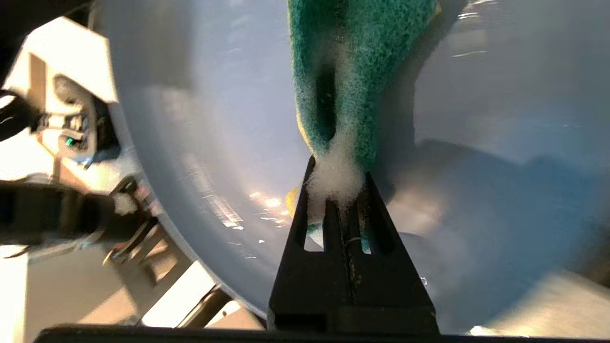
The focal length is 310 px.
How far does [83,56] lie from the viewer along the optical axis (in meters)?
0.610

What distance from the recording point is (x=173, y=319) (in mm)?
493

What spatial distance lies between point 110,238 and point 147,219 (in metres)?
0.064

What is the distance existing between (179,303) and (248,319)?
5.14 inches

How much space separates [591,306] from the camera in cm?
23.8

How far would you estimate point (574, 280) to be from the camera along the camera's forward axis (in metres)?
0.240

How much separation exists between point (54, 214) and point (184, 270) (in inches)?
7.79

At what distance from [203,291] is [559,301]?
444mm

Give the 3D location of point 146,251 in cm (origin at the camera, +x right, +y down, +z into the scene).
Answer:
(-28.1, 14.1, 54.5)

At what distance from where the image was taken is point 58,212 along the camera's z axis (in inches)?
16.08

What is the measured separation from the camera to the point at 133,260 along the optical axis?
1.811 ft

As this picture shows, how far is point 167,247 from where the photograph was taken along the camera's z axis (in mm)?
530

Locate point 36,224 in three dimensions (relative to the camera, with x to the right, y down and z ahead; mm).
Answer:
(-337, 66, 386)

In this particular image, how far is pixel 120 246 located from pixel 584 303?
2.032 ft

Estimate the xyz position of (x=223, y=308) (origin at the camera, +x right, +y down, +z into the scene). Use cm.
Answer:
(-12.6, 21.0, 47.2)

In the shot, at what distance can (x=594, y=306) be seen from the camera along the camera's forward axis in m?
0.237

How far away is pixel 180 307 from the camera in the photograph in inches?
19.44
